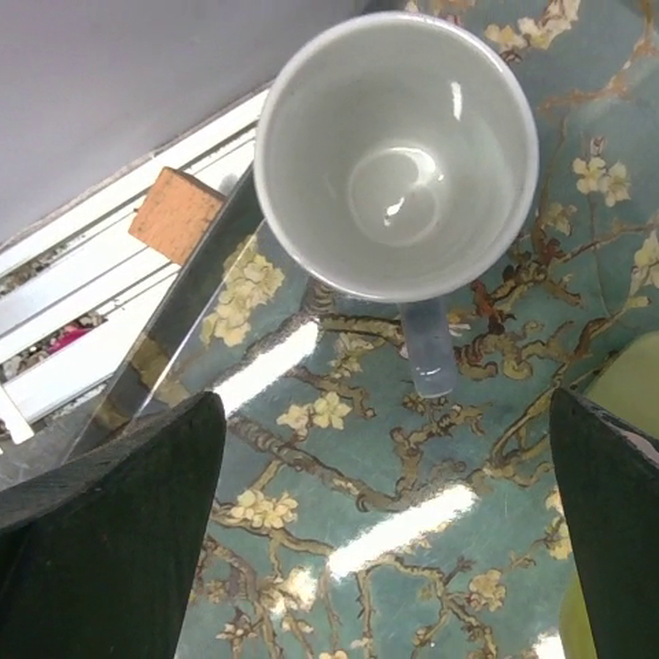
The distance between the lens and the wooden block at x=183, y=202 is 22.3 centimetres.
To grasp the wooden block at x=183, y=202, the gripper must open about 2.5 centimetres.
